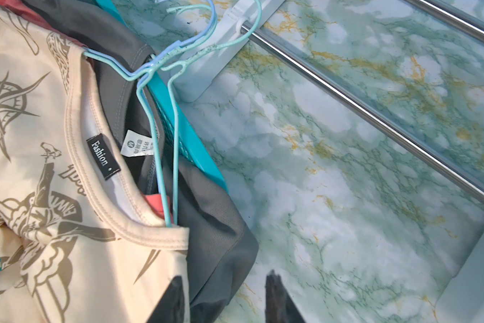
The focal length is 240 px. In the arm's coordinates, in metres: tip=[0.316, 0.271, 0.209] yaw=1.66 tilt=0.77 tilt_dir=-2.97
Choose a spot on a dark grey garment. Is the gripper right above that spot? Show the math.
Dark grey garment: at (217, 225)
Going straight down, the gripper lands at: (228, 261)
Error right in the image ≈ -0.009 m
Error up in the image ≈ 0.025 m
Image right, in the arm's axes = (cos(yaw), sin(yaw)) = (cos(1.66), sin(1.66)) = (-0.089, 0.996)
Image up, in the arm's axes = (-sin(yaw), cos(yaw)) = (-0.996, -0.089)
Move = error right × image right + error up × image up = -0.009 × (-0.089, 0.996) + 0.025 × (-0.996, -0.089) = (-0.024, -0.011) m
Target = tip + move = (0.316, 0.271) + (-0.024, -0.011) = (0.292, 0.260) m
Length of the move = √((-0.024)² + (-0.011)²) = 0.026 m
Lined up (within 0.02 m)? 0.026 ≥ 0.02, so no
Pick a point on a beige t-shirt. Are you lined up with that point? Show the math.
Beige t-shirt: at (27, 150)
Going straight down, the gripper lands at: (228, 261)
Error right in the image ≈ -0.173 m
Error up in the image ≈ 0.082 m
Image right, in the arm's axes = (cos(yaw), sin(yaw)) = (cos(1.66), sin(1.66)) = (-0.089, 0.996)
Image up, in the arm's axes = (-sin(yaw), cos(yaw)) = (-0.996, -0.089)
Move = error right × image right + error up × image up = -0.173 × (-0.089, 0.996) + 0.082 × (-0.996, -0.089) = (-0.066, -0.180) m
Target = tip + move = (0.316, 0.271) + (-0.066, -0.180) = (0.250, 0.091) m
Length of the move = √((-0.066)² + (-0.180)²) = 0.192 m
Lined up (within 0.02 m)? 0.192 ≥ 0.02, so no
